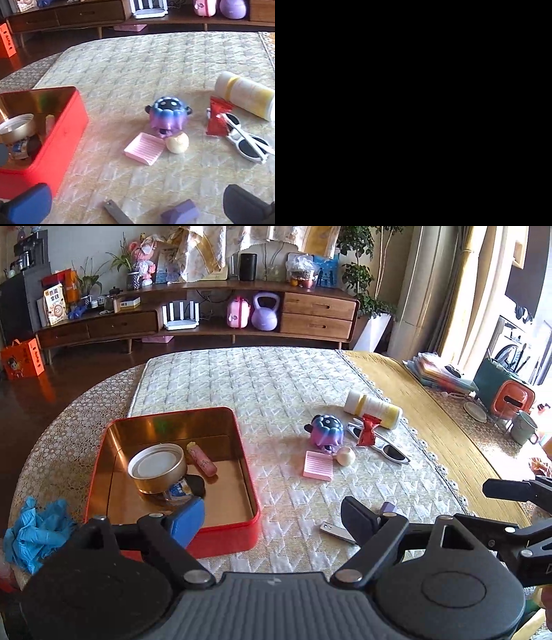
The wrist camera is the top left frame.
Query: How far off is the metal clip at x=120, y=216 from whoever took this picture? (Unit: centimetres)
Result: 28.8cm
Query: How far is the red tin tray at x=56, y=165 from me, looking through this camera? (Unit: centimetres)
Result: 34.3cm
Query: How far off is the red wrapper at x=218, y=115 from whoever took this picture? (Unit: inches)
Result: 13.8in
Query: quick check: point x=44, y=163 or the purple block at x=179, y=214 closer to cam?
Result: the purple block at x=179, y=214
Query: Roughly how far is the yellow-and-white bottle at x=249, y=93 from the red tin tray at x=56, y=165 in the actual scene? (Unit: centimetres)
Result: 28.5cm
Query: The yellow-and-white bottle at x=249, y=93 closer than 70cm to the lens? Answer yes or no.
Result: yes
